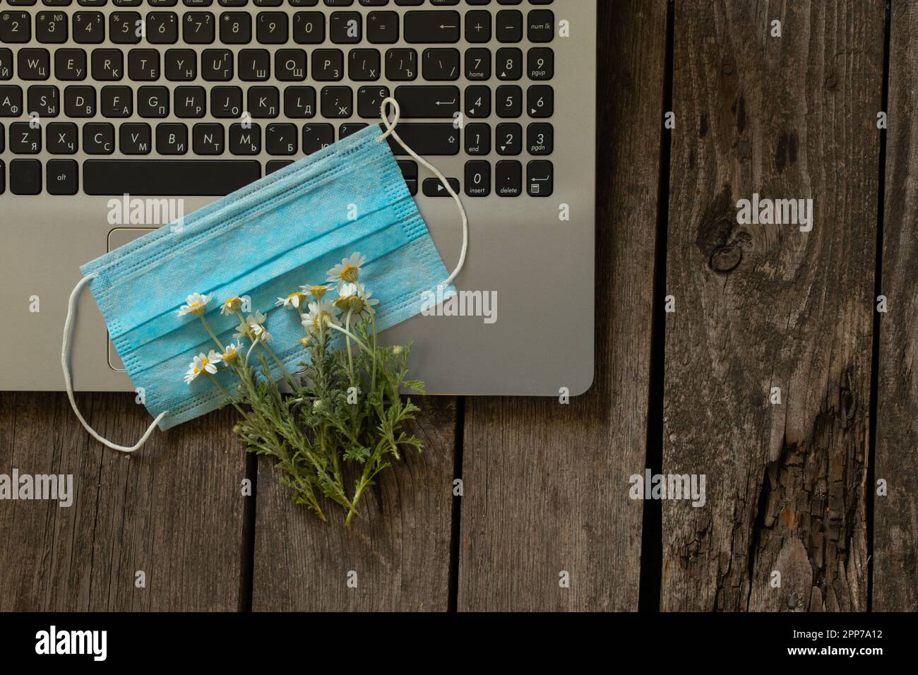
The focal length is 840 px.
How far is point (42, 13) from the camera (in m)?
0.428
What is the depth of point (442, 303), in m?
0.430
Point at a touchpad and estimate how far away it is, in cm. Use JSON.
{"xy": [114, 244], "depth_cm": 43.2}
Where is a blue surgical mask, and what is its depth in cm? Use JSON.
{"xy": [263, 267], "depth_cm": 43.4}
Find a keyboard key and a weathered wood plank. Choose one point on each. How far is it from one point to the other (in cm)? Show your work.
Keyboard key: pixel (167, 176), depth: about 42.8 cm
Weathered wood plank: pixel (370, 540), depth: about 45.1 cm
Gap across the image: about 21.5 cm
Depth gap = 45.1 - 42.8 = 2.3 cm
Straight-line distance = sqrt(gap across the image^2 + depth gap^2) = sqrt(21.5^2 + 2.3^2) = 21.6 cm
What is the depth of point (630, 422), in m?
0.454
